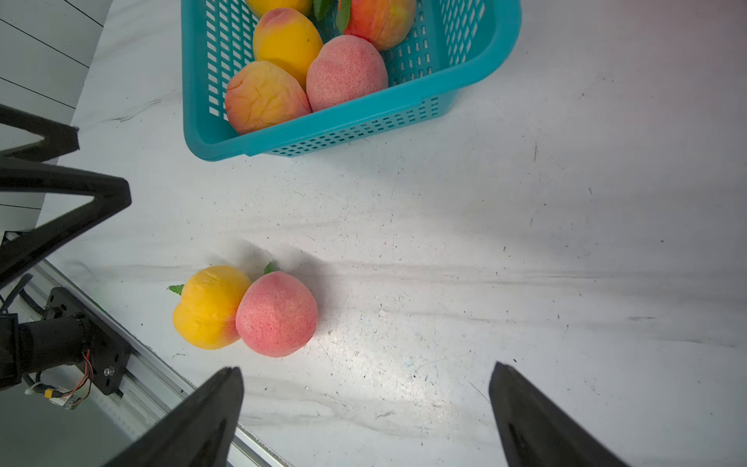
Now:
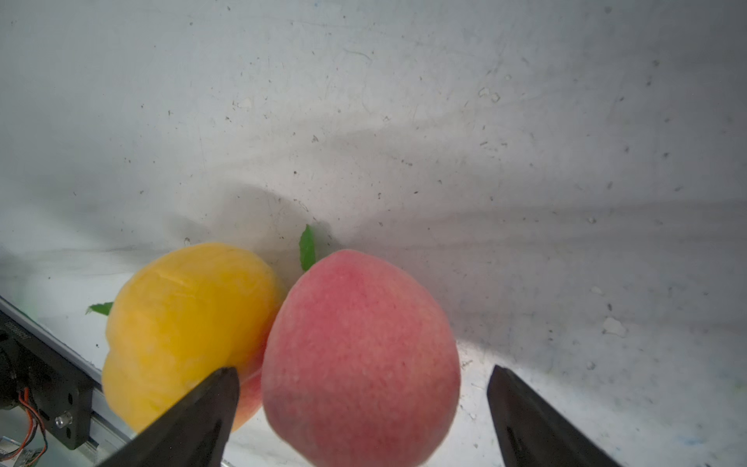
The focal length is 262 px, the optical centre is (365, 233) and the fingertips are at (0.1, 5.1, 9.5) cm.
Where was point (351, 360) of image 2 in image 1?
[270, 305]
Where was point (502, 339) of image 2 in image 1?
[343, 319]
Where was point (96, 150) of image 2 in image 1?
[172, 214]
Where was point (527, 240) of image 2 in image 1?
[354, 275]
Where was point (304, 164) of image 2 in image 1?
[272, 234]
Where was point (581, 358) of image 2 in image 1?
[372, 327]
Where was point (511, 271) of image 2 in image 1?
[348, 288]
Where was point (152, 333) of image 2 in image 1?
[202, 293]
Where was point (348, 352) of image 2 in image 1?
[269, 302]
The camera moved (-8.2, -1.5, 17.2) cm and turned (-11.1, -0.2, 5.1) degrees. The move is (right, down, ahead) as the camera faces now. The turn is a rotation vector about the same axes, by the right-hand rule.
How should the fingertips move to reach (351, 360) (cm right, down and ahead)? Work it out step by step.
Match in image 1: (270, 305)
Lens distortion: small, but non-square pixels can throw off triangulation
Depth by eye ~ 7.6 cm
Right of the camera ~ -0.4 cm
Down from the camera ~ 3.5 cm
Offset = (right, down, depth) - fingertips = (-0.4, 3.5, 7.6) - (0.1, 5.1, 9.5) = (-0.5, -1.6, -1.9) cm
Between the fingers? no
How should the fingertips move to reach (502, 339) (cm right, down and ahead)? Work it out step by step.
Match in image 1: (343, 319)
Lens distortion: small
With the camera's turn undone = (343, 319) rotated by (11.1, 0.2, -5.1) degrees = (350, 267)
Parallax in x = 350 - 502 = -152 px
Pixels from centre = 350 - 365 = -15 px
Depth = (focal length * move right - pixels from centre * move ahead) / parallax = (262 * (-8.2) - (-15) * 17.2) / (-152) = (-2148.4 - (-258)) / (-152) = -1890.4 / (-152) = 12.4 cm
Right of the camera ~ 6.5 cm
Down from the camera ~ 4.7 cm
Offset = (right, down, depth) - fingertips = (6.5, 4.7, 12.4) - (0.1, 5.1, 9.5) = (6.4, -0.4, 2.9) cm
Between the fingers? no
